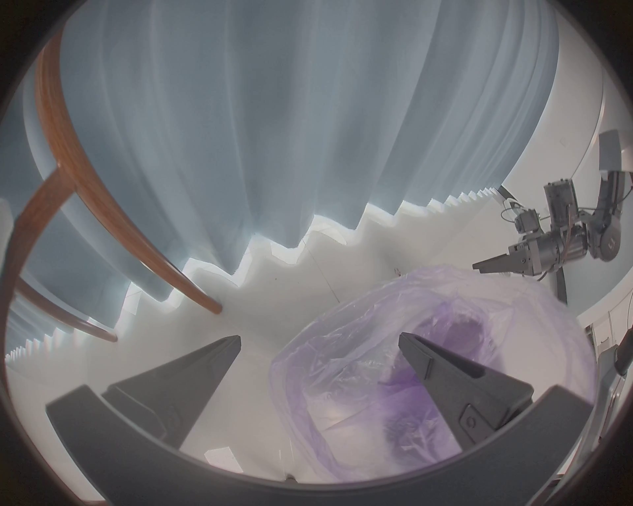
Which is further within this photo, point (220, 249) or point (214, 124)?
point (220, 249)

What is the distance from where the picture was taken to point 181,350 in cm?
30.8

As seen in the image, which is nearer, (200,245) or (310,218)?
(200,245)

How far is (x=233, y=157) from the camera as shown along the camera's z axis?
0.898 ft

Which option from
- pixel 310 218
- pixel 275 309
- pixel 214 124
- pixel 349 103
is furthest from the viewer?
pixel 310 218

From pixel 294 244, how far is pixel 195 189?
28.5 centimetres

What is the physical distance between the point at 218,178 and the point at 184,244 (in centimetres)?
22.3

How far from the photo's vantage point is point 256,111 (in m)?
0.212

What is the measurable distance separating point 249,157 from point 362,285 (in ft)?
1.377

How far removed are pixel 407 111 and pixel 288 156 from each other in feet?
1.267

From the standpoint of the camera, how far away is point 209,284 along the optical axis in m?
0.419

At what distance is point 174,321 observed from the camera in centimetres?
34.3

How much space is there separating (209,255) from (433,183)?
2.690 feet

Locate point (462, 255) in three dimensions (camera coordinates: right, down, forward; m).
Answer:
(0.617, 0.009, 0.586)

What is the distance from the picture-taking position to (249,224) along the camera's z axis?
0.429 metres

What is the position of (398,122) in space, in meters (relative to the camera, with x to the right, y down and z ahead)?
(0.163, -0.262, 0.267)

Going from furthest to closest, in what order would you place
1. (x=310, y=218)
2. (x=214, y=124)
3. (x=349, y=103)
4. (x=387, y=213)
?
(x=387, y=213) → (x=310, y=218) → (x=349, y=103) → (x=214, y=124)

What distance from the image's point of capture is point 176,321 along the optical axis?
0.344m

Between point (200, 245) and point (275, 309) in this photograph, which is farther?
point (275, 309)

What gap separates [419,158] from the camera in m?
0.427

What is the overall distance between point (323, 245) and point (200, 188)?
381 mm

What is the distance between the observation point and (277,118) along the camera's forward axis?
0.211 m

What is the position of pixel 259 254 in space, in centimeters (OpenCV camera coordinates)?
(-17.0, 0.2, 49.5)
